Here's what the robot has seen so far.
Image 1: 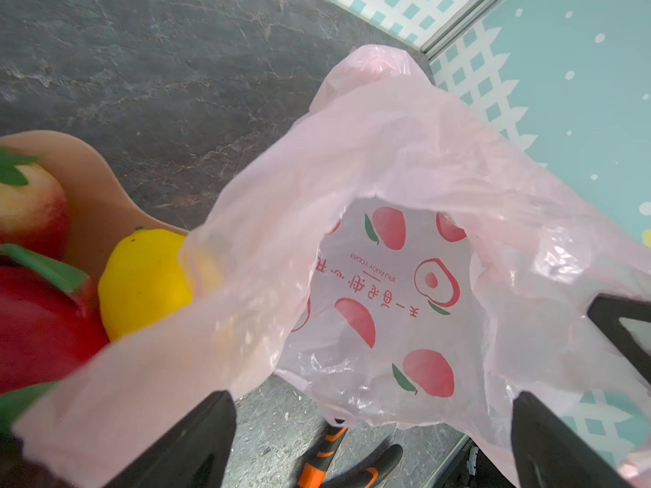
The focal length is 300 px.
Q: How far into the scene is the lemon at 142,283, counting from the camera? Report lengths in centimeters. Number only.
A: 17.4
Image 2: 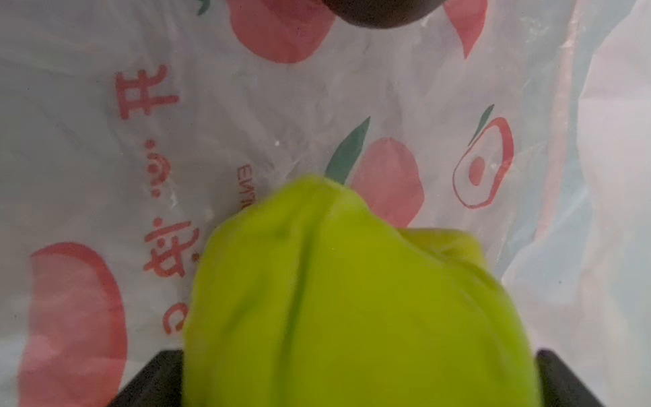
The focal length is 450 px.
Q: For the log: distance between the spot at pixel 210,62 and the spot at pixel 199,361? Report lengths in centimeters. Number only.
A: 8.0
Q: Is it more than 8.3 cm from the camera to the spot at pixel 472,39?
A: Yep
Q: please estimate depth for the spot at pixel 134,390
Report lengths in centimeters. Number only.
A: 8.9
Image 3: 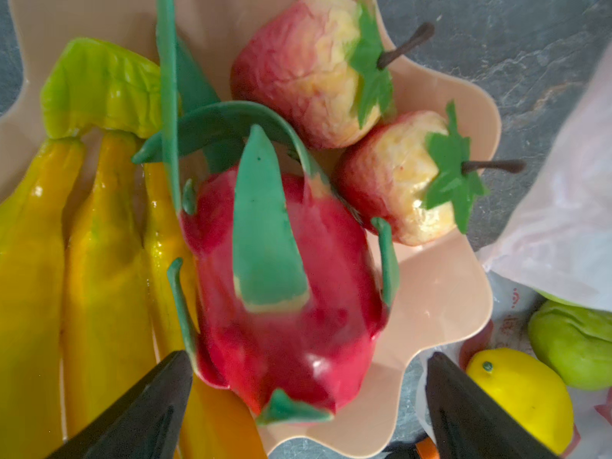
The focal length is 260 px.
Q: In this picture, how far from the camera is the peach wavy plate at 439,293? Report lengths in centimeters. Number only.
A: 15.3
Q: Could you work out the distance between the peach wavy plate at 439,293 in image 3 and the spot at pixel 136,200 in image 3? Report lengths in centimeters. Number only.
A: 17.9
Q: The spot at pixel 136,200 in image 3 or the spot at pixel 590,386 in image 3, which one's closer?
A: spot at pixel 136,200 in image 3
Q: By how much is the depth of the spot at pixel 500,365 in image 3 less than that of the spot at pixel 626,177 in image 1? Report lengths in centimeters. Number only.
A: 25.5
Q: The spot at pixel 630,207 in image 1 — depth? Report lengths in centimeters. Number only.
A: 45.5
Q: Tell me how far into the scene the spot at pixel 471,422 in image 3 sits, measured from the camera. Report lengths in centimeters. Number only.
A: 7.0
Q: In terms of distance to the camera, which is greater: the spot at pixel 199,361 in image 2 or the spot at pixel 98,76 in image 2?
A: spot at pixel 98,76 in image 2
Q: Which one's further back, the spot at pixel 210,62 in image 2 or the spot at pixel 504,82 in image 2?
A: spot at pixel 504,82 in image 2
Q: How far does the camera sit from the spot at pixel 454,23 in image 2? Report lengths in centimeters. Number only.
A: 18.9
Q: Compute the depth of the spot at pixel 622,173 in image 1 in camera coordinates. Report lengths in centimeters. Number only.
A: 45.8
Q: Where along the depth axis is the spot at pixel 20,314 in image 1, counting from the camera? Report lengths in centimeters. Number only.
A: 15.8
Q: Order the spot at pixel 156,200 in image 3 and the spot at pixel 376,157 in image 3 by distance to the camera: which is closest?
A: spot at pixel 376,157 in image 3
